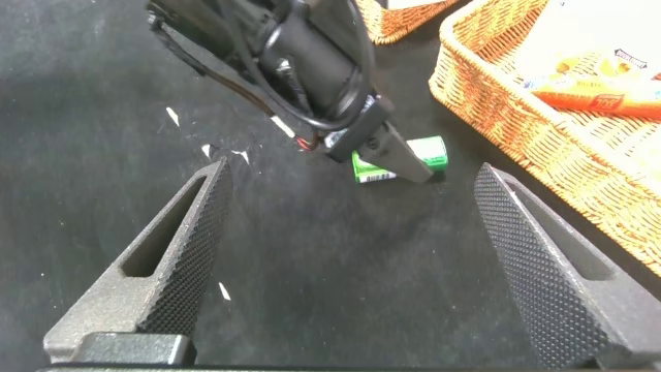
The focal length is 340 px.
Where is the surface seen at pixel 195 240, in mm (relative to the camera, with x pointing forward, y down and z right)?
(95, 14, -37)

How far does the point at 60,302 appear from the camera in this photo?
11.34 inches

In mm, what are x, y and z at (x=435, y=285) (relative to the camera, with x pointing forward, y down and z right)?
(261, 75, 84)

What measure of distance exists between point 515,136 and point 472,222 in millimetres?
82

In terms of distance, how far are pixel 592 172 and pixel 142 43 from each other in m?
0.503

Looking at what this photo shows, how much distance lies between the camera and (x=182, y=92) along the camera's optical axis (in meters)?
0.386

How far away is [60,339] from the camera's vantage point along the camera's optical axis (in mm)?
65

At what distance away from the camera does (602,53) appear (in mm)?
296

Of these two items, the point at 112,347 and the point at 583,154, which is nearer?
the point at 112,347

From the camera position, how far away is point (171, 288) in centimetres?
8.0

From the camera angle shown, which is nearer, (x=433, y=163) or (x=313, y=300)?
(x=313, y=300)

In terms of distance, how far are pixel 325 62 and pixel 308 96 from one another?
2.3 centimetres

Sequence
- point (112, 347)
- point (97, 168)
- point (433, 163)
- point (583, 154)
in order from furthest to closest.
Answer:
point (97, 168) → point (433, 163) → point (583, 154) → point (112, 347)

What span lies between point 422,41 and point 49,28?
0.510 m

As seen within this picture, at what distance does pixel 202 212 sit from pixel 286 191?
212mm

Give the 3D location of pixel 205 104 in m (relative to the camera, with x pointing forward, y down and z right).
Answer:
(0.373, -0.094, -0.137)

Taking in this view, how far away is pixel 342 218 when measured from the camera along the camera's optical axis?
0.968ft

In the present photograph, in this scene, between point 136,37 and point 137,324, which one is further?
point 136,37

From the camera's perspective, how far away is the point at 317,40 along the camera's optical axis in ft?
0.650

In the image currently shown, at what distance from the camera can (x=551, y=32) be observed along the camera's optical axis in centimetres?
30.9

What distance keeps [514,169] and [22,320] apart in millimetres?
448

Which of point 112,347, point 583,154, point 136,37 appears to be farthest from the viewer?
point 136,37

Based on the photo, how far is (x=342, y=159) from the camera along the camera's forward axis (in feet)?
0.723
